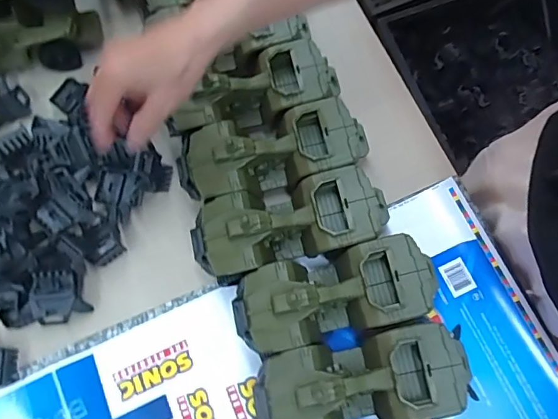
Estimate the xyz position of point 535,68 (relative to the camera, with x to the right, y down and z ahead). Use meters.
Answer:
(0.585, -0.322, 1.038)

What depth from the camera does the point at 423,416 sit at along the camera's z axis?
1.328 ft

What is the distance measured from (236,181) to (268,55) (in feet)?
0.483

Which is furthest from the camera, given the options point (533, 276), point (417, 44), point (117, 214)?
point (417, 44)

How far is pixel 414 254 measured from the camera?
44.2cm

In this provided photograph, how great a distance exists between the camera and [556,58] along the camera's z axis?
1075 millimetres

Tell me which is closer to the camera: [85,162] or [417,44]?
[85,162]

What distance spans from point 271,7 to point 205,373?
35.3cm

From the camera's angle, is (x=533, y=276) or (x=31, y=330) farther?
(x=31, y=330)

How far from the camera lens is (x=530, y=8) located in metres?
1.093

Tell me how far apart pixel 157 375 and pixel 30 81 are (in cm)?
38.5

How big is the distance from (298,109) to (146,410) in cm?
33.8

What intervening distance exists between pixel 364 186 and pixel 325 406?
0.203 meters

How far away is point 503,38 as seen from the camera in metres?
1.103

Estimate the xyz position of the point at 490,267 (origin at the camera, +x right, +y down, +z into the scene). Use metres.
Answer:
(0.223, 0.061, 0.491)

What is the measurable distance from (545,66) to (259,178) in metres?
0.885

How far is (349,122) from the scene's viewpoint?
19.11 inches

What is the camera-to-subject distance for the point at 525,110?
104.4cm

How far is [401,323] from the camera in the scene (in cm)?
43.0

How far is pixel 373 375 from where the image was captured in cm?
41.9

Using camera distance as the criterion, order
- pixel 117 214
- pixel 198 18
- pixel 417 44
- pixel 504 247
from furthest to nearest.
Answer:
pixel 417 44 → pixel 117 214 → pixel 504 247 → pixel 198 18

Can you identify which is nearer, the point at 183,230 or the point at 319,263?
the point at 319,263

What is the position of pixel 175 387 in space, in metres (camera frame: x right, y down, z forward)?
(-0.102, 0.177, 0.493)
